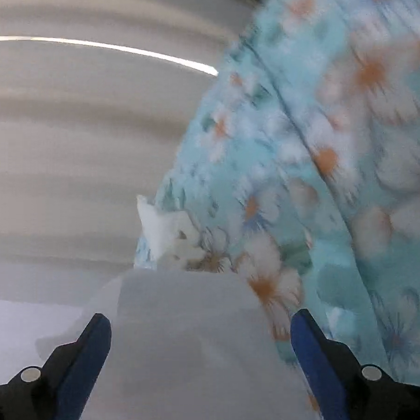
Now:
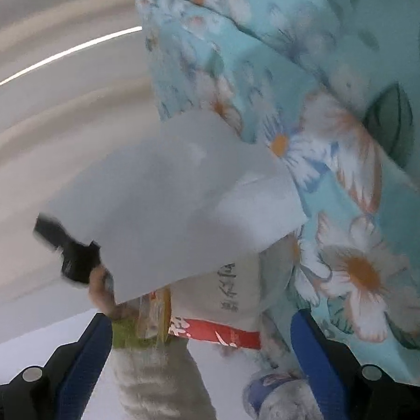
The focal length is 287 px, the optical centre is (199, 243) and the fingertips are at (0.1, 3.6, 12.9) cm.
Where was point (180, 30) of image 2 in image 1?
[275, 172]
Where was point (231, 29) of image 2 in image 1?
[345, 246]
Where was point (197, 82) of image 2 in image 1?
[254, 239]
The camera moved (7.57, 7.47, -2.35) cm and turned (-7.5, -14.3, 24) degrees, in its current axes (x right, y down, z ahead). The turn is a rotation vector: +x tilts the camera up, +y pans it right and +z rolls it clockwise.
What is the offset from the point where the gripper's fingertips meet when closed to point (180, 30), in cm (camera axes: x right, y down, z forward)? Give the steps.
In image 1: (275, 172)
Lens distortion: significant, but it mostly cancels in the depth
With the camera's turn undone = (275, 172) rotated by (7.5, 14.3, -24) degrees = (312, 78)
Disparity in x = 312 − 180 = 132 px
Pixels from centre = 312 − 199 = 113 px
Depth = (focal length × move right − pixels from centre × move ahead) / disparity = (287 × 7.57 − 113 × (-2.35)) / 132 = (2172.59 − (-265.55)) / 132 = 2438.14 / 132 = 18.5 cm
Right of the camera ≈ -1.5 cm
Down from the camera ≈ -17.4 cm
From the fingertips = (right, down, depth) − fingertips = (-1.5, -17.4, 18.5) − (0.1, 3.6, 12.9) = (-1.6, -21.0, 5.6) cm
Is that point where the fingertips would close? no
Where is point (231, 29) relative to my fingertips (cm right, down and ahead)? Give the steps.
In image 1: (345, 246)
Lens distortion: significant, but it mostly cancels in the depth
With the camera's turn undone = (345, 246) rotated by (7.5, 14.3, -24) degrees = (430, 117)
Disparity in x = 430 − 231 = 199 px
Pixels from centre = 430 − 199 = 231 px
Depth = (focal length × move right − pixels from centre × move ahead) / disparity = (287 × 7.57 − 231 × (-2.35)) / 199 = (2172.59 − (-542.85)) / 199 = 2715.44 / 199 = 13.6 cm
Right of the camera ≈ 1.9 cm
Down from the camera ≈ -12.9 cm
From the fingertips = (right, down, depth) − fingertips = (1.9, -12.9, 13.6) − (0.1, 3.6, 12.9) = (1.8, -16.5, 0.7) cm
Is that point where the fingertips would close? no
